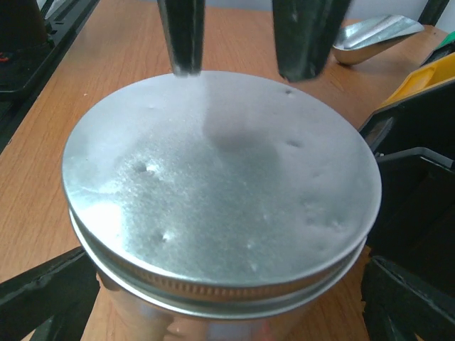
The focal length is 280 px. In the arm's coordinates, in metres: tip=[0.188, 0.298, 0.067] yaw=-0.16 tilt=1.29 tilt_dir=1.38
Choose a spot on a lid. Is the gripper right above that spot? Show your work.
Lid: pixel (214, 180)
Spot straight below the gripper: (230, 268)
Error right in the picture ≈ -0.009 m
Error up in the picture ≈ -0.001 m
Picture right, in the arm's axes = (cos(yaw), sin(yaw)) = (cos(-0.16), sin(-0.16)) = (0.987, -0.159)
Picture up, in the arm's axes = (-sin(yaw), cos(yaw)) = (0.159, 0.987)
Move = error right * picture right + error up * picture up = -0.009 * (0.987, -0.159) + (-0.001) * (0.159, 0.987) = (-0.009, 0.000) m
Target = tip + move = (0.188, 0.298) + (-0.009, 0.000) = (0.179, 0.298) m
Distance to move = sqrt((-0.009)^2 + 0.000^2) = 0.009 m
Lined up (within 0.02 m)? 0.009 < 0.02, so yes
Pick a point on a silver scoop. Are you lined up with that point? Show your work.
Silver scoop: pixel (364, 39)
Spot straight below the gripper: (230, 268)
Error right in the picture ≈ 0.181 m
Error up in the picture ≈ 0.355 m
Picture right, in the arm's axes = (cos(yaw), sin(yaw)) = (cos(-0.16), sin(-0.16)) = (0.987, -0.159)
Picture up, in the arm's axes = (-sin(yaw), cos(yaw)) = (0.159, 0.987)
Move = error right * picture right + error up * picture up = 0.181 * (0.987, -0.159) + 0.355 * (0.159, 0.987) = (0.235, 0.322) m
Target = tip + move = (0.188, 0.298) + (0.235, 0.322) = (0.423, 0.620) m
Distance to move = sqrt(0.235^2 + 0.322^2) = 0.399 m
Lined up (within 0.02 m)? 0.399 >= 0.02, so no
